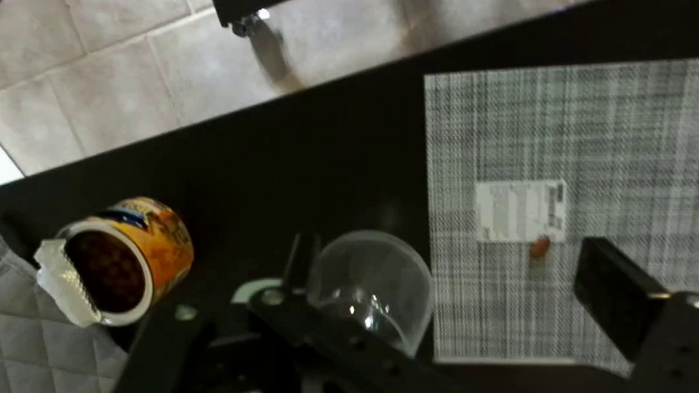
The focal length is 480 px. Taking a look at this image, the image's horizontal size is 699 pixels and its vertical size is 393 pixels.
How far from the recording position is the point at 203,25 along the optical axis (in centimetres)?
121.7

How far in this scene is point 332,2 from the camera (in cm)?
113.2

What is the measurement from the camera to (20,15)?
1333mm

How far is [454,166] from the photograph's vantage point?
1.131 ft

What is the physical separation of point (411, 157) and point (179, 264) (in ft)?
0.692

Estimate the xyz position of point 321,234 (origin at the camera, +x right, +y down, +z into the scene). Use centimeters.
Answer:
(-2.3, 3.1, 38.7)

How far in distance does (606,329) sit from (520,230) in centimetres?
21.5

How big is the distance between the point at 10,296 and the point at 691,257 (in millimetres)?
573

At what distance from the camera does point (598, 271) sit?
0.145 m

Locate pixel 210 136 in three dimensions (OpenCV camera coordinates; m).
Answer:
(-0.110, -0.047, 0.383)

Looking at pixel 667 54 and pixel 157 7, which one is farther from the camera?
pixel 157 7

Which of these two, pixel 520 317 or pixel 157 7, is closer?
pixel 520 317

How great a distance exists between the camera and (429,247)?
0.369 metres

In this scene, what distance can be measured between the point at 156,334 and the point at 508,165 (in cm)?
28.5

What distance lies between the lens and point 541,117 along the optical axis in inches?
12.69

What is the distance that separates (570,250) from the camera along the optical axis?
346mm

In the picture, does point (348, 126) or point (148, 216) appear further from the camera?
point (148, 216)
